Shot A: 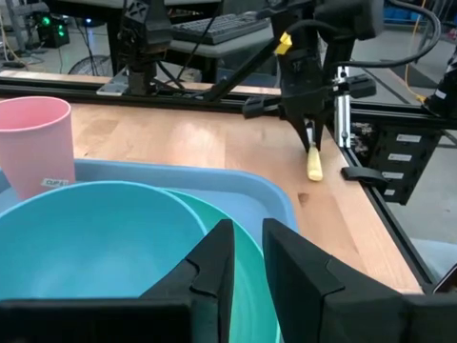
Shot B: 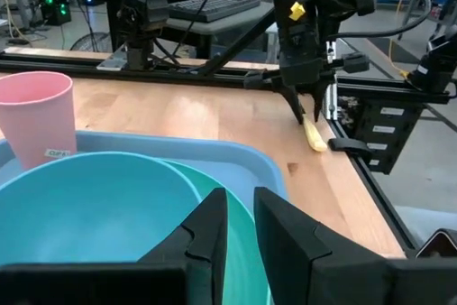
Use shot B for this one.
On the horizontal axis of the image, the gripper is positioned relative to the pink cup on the right.
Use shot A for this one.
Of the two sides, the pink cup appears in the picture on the left.
